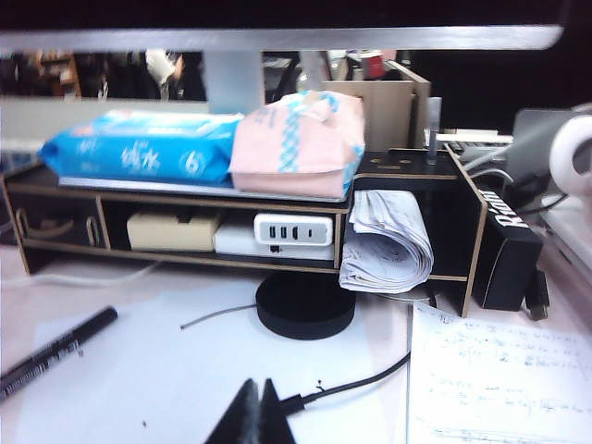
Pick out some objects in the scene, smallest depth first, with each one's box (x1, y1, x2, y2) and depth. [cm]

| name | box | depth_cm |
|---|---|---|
| black marker pen | [0, 306, 117, 402] | 32.5 |
| white paper sheet | [408, 302, 592, 444] | 33.4 |
| white paper sheet | [17, 280, 391, 444] | 33.5 |
| pink tissue pack | [229, 91, 365, 198] | 38.0 |
| black rectangular box | [473, 190, 542, 311] | 39.4 |
| black round disc | [256, 272, 355, 339] | 39.6 |
| blue wet wipes pack | [39, 110, 242, 183] | 40.5 |
| white power strip | [253, 214, 333, 246] | 40.8 |
| white paper sheet | [339, 191, 434, 293] | 42.0 |
| beige box | [127, 210, 221, 252] | 43.6 |
| black desk organizer shelf | [3, 149, 487, 316] | 43.8 |
| white tape roll | [549, 116, 592, 228] | 46.7 |

